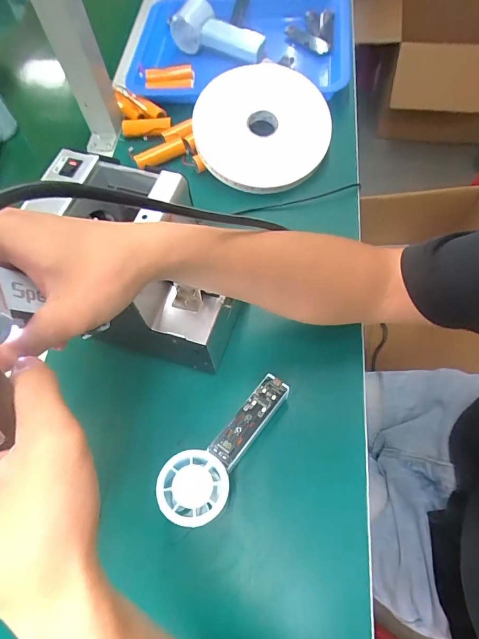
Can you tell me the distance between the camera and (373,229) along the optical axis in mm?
1079

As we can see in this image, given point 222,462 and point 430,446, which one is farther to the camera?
point 430,446

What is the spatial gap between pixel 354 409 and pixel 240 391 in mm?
126

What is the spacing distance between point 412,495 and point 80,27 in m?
0.70

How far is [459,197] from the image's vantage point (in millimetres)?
1008

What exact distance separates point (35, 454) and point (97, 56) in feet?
1.79

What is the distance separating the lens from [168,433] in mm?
376

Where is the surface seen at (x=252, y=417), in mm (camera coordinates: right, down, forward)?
(12, 89, 341)

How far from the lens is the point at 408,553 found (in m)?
0.45

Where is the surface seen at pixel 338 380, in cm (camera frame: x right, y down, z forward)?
(10.8, 6.8, 41.4)

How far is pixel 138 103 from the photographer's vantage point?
1.960 ft

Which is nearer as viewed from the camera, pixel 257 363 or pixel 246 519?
pixel 246 519

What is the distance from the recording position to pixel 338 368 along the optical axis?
41.3 cm

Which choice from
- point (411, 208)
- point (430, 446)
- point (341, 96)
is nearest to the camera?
point (430, 446)

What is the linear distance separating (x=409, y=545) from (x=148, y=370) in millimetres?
383

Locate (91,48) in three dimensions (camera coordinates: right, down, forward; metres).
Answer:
(-0.188, -0.341, 0.505)

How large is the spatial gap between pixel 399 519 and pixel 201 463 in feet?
1.03

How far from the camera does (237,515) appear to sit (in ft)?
1.13

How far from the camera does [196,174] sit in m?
0.52

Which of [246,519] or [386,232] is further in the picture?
[386,232]

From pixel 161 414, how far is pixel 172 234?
0.20 m

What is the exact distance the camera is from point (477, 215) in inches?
41.31

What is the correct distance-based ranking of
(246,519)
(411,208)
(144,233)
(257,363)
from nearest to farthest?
1. (144,233)
2. (246,519)
3. (257,363)
4. (411,208)
